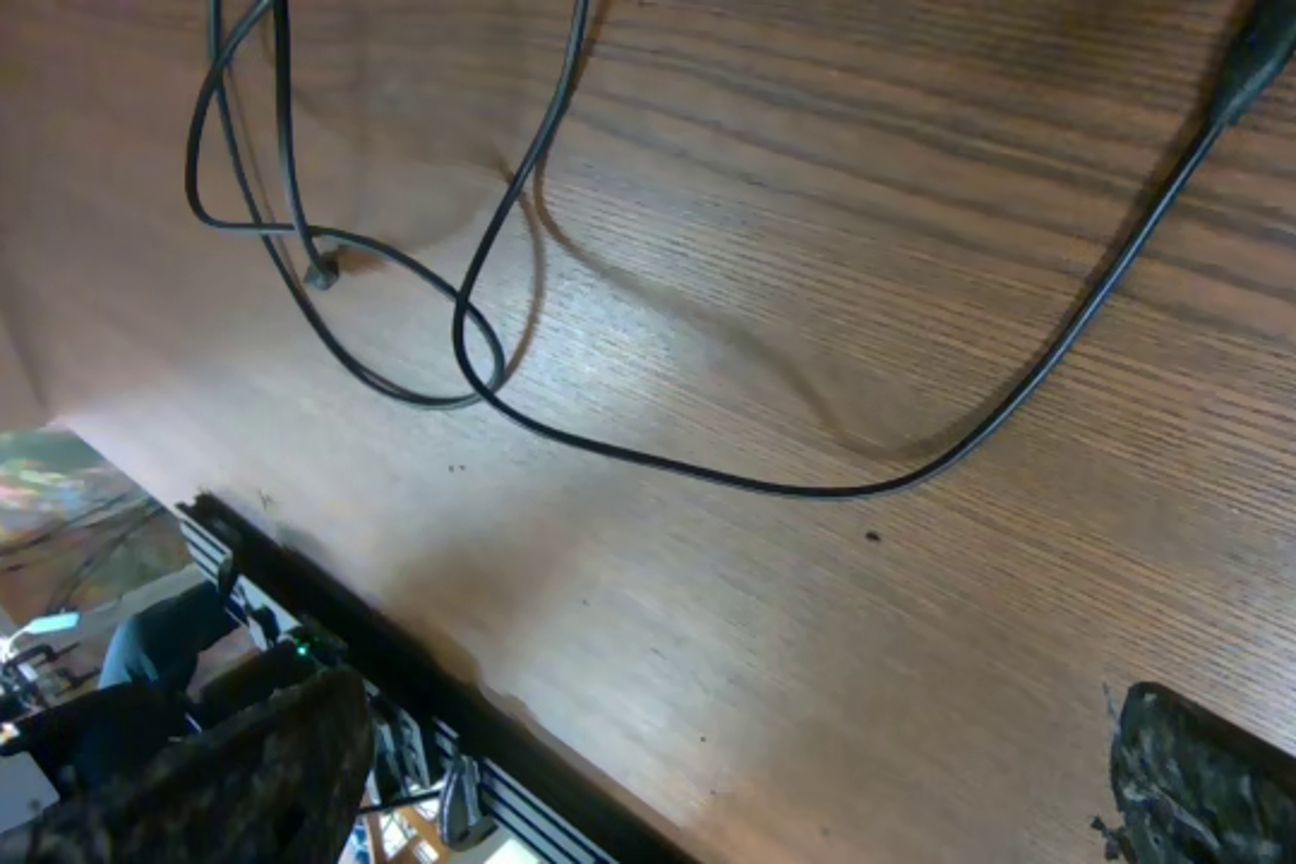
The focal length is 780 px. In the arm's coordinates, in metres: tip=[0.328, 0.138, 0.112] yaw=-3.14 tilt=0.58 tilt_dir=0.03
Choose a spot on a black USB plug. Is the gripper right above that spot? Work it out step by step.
Black USB plug: at (1270, 39)
Where the gripper would land: (1032, 394)
Error right in the image ≈ 0.031 m
Error up in the image ≈ 0.077 m
Image right, in the arm's axes = (cos(yaw), sin(yaw)) = (cos(-3.14), sin(-3.14)) = (-1.000, -0.002)
Image up, in the arm's axes = (-sin(yaw), cos(yaw)) = (0.002, -1.000)
Move = error right · image right + error up · image up = 0.031 · (-1.000, -0.002) + 0.077 · (0.002, -1.000) = (-0.031, -0.077) m
Goal = tip + move = (0.328, 0.138) + (-0.031, -0.077) = (0.297, 0.061) m
Length of the move = √((-0.031)² + (-0.077)²) = 0.083 m
Lined up (within 0.02 m)? 0.083 ≥ 0.02, so no
